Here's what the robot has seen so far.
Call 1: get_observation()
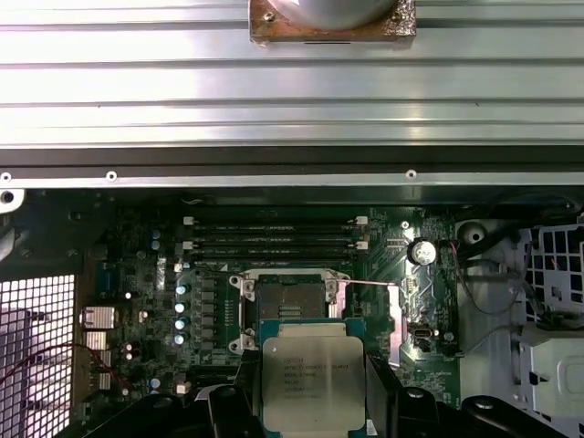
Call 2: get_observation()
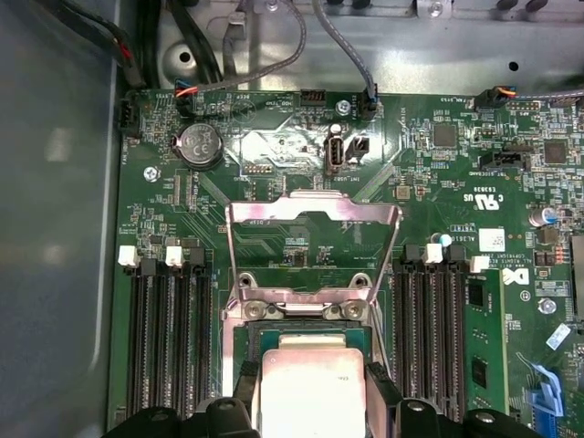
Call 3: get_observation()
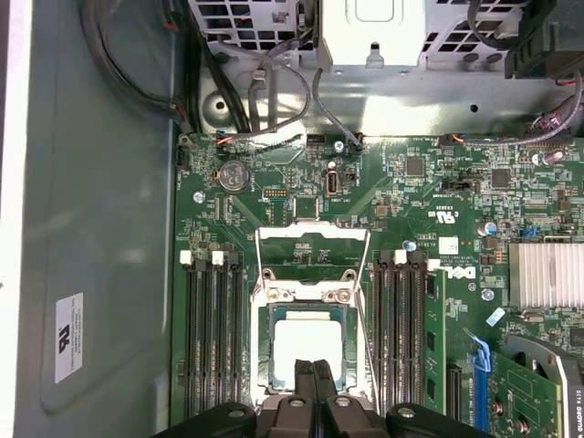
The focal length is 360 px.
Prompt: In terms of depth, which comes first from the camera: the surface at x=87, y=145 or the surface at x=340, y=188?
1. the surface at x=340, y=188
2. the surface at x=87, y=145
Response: 2

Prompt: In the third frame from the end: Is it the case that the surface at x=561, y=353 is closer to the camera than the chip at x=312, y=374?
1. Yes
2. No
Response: 2

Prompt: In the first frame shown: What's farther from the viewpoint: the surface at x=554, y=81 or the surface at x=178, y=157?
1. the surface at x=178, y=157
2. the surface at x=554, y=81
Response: 2

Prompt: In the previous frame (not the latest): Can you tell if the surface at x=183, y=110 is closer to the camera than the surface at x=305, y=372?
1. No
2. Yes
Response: 1

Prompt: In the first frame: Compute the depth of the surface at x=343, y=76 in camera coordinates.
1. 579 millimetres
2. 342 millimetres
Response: 2

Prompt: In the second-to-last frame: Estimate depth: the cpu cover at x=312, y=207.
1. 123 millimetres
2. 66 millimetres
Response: 1

